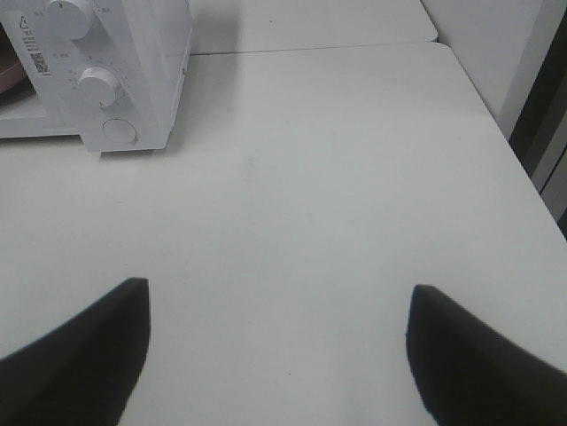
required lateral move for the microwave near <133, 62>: left
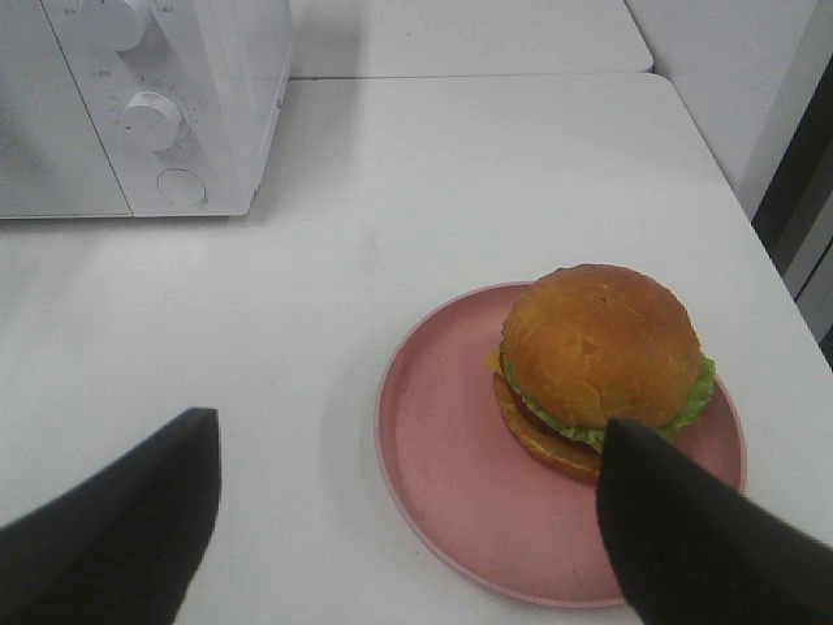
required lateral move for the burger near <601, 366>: right
